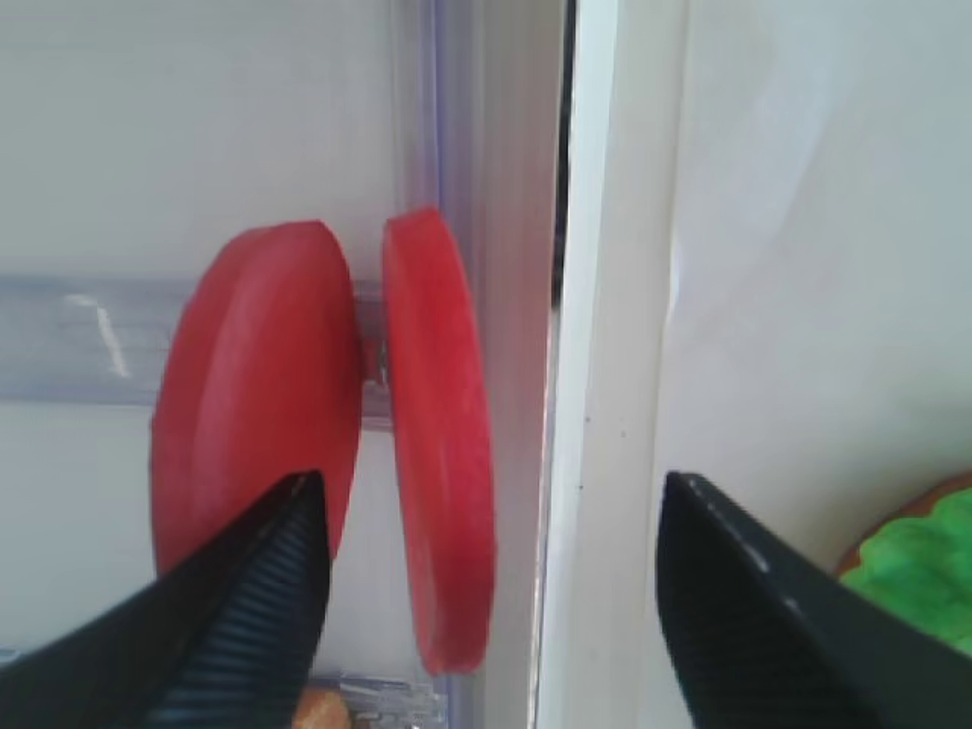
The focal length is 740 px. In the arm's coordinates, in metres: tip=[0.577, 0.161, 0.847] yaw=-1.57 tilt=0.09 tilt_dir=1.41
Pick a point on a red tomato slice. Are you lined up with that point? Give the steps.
Red tomato slice: pixel (444, 454)
Spot straight below the gripper: (494, 502)
Offset right in the image ~ -0.006 m
Offset up in the image ~ 0.018 m
Image right, in the arm's axes = (cos(yaw), sin(yaw)) = (cos(-1.57), sin(-1.57)) = (0.001, -1.000)
Image up, in the arm's axes = (-sin(yaw), cos(yaw)) = (1.000, 0.001)
Move = offset right * image right + offset up * image up = -0.006 * (0.001, -1.000) + 0.018 * (1.000, 0.001) = (0.018, 0.006) m
Target = tip + move = (0.577, 0.161) + (0.018, 0.006) = (0.595, 0.167) m
Length of the move = sqrt(0.018**2 + 0.006**2) = 0.019 m
Lined up (within 0.02 m)? 0.019 < 0.02, so yes
